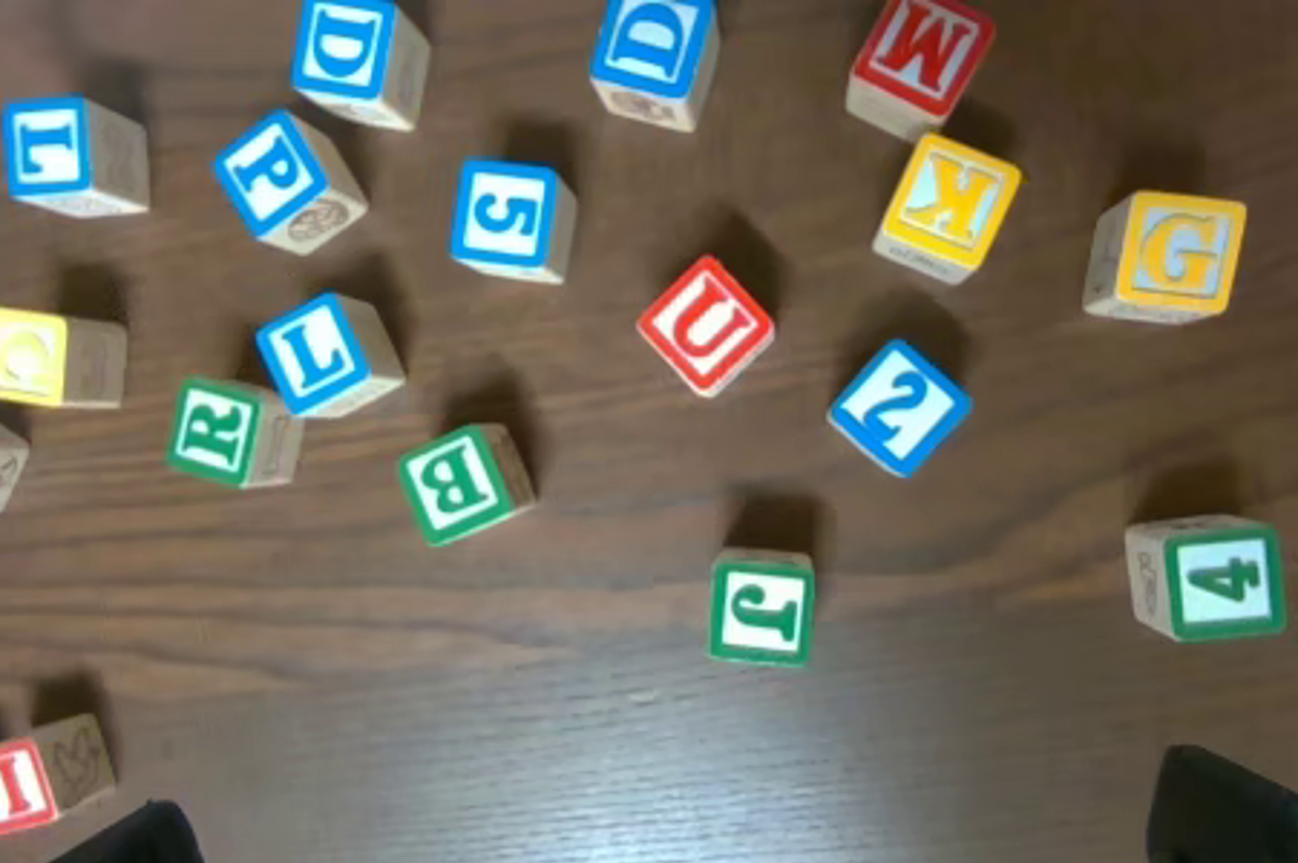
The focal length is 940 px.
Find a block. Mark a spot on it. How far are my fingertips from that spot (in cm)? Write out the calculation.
Where the fingertips would meet: pixel (642, 856), depth ≈ 9.5 cm
Block: pixel (1167, 234), depth ≈ 25.4 cm
Ahead = object depth − fingertip depth = 25.4 − 9.5 = 15.9 cm
Right of the fingertips ≈ 14.4 cm
Down from the fingertips ≈ -11.1 cm
Total distance = √(ahead² + right² + down²) = √(15.9² + 14.4² + (-11.1)²) = 24.2 cm
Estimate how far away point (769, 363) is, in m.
0.303
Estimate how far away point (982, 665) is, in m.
0.301
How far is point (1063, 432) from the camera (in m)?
0.292
